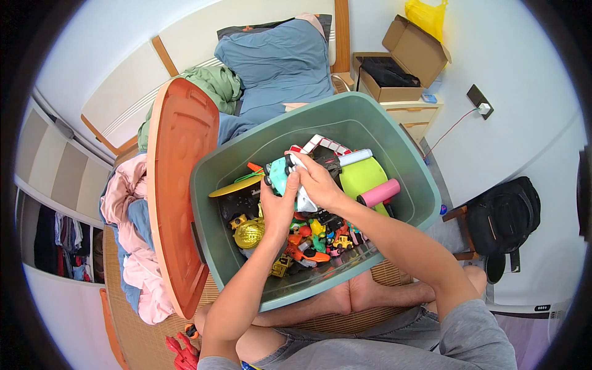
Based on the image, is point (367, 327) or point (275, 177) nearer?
point (275, 177)

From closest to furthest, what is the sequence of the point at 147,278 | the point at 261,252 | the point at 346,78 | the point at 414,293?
the point at 261,252, the point at 414,293, the point at 147,278, the point at 346,78

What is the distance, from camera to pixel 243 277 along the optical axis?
289 mm

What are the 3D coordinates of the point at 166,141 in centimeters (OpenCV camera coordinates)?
(-23.0, -8.6, 25.0)

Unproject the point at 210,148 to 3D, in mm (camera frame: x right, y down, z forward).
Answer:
(-287, -137, 526)

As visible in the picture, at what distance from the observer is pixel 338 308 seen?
0.488 meters

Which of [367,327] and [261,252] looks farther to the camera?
[367,327]

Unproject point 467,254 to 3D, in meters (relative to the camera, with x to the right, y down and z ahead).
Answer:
(0.737, 0.278, 0.581)

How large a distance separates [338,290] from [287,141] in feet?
1.505

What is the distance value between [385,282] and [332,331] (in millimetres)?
232

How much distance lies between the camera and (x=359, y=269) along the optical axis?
12.76 inches

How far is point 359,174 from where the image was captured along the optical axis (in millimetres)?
494

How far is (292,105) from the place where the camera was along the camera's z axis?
25.59 inches

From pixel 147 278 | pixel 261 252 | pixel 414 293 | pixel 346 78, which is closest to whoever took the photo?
pixel 261 252

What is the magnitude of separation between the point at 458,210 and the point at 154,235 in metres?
1.058

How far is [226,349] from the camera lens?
221 mm

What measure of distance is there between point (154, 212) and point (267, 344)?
426 mm

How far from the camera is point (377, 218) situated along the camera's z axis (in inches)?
11.54

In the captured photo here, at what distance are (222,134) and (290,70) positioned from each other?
0.372 meters

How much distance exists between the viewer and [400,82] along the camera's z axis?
0.659 metres

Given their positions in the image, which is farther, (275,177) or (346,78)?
(346,78)

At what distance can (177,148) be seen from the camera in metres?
0.304

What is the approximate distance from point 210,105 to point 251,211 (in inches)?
12.74
